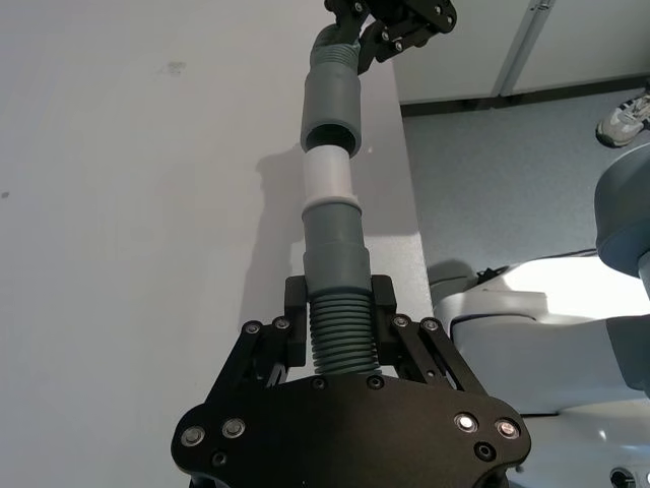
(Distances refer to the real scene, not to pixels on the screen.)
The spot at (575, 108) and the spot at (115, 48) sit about 158.9 cm from each other.
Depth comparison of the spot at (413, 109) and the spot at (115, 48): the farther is the spot at (413, 109).
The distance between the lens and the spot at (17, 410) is 23.8 cm.
